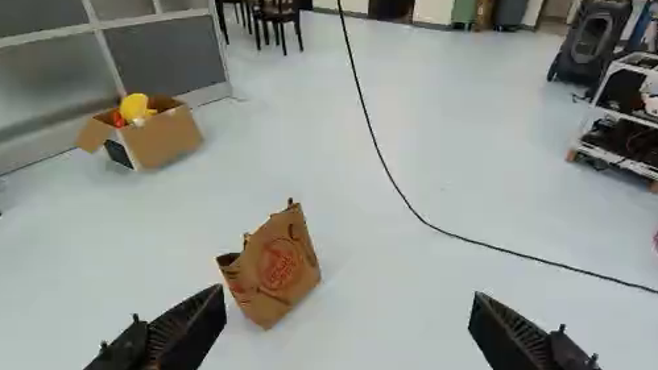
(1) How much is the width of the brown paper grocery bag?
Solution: 35 centimetres.
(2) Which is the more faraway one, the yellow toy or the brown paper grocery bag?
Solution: The yellow toy.
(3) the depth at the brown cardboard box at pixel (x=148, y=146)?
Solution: 195 centimetres.
